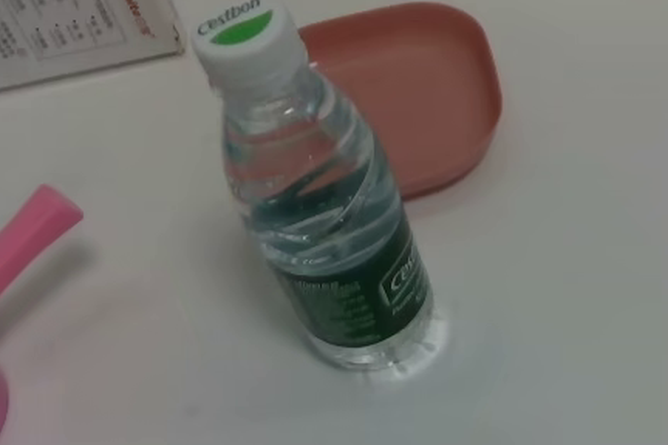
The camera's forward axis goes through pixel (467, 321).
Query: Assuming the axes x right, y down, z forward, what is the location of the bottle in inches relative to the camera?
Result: (-1.9, -1.6, 11.7)
